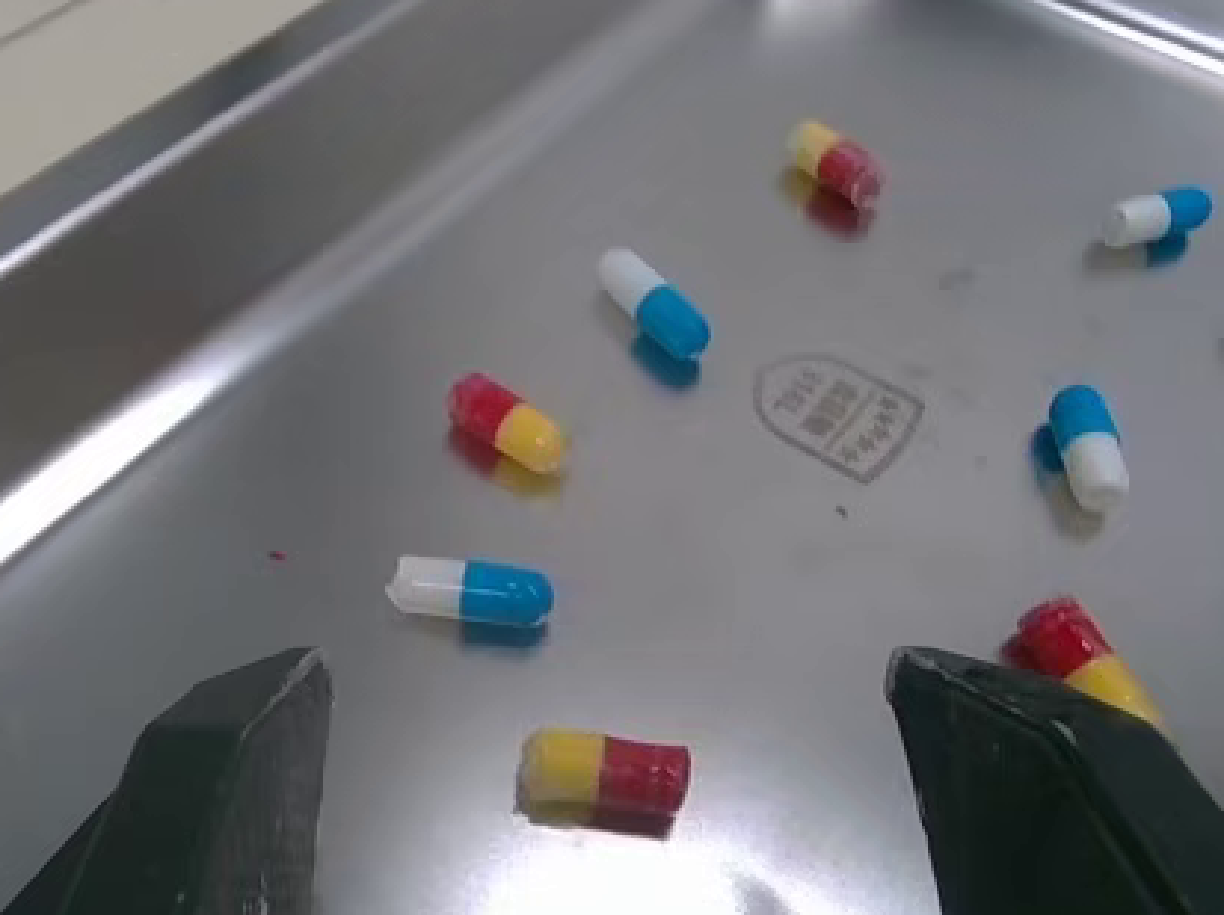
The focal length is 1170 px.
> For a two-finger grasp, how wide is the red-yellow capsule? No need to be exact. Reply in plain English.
The real-world width of the red-yellow capsule is close to 1 centimeter.
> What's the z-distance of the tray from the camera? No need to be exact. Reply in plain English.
In camera coordinates, the tray has a depth of 17 centimeters.
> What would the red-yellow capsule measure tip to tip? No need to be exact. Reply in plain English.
A ruler laid along the red-yellow capsule would read about 2 centimeters.
